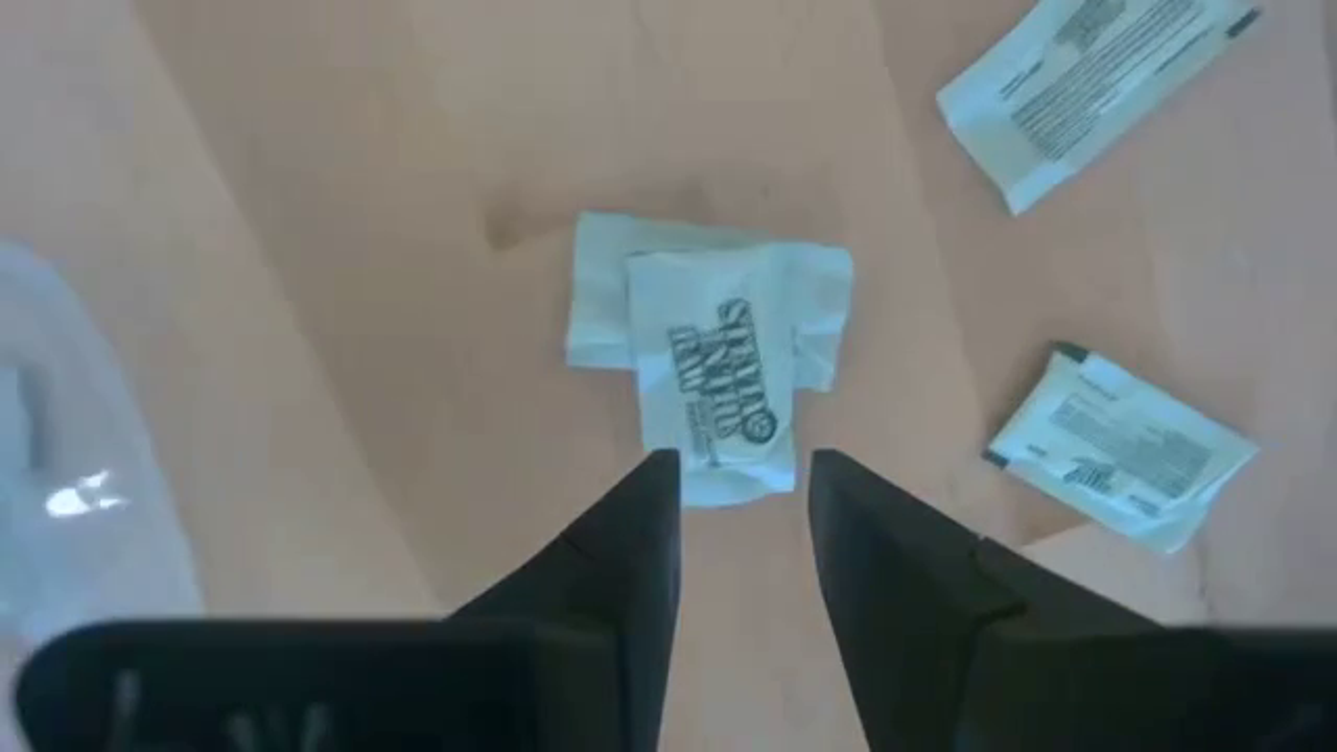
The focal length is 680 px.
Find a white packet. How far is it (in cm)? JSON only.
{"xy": [713, 343], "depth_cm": 14.6}
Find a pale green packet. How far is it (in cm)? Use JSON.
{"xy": [1101, 439], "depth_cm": 16.4}
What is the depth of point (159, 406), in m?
0.15
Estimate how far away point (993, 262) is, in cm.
15.4
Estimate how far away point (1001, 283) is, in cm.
15.5
